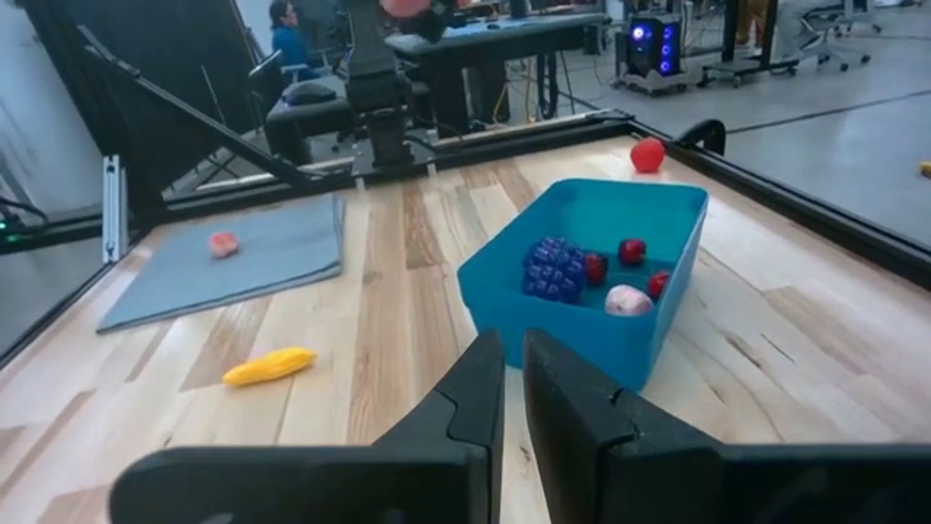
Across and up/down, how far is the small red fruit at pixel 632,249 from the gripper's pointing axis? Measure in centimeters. right 12.8 cm; down 7.2 cm
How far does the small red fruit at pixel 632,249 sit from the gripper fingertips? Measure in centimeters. 31.5 cm
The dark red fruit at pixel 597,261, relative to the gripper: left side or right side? right
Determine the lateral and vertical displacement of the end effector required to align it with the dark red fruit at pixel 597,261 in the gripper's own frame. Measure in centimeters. right 9.4 cm; down 7.6 cm
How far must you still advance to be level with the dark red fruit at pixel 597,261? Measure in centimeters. 26.2 cm
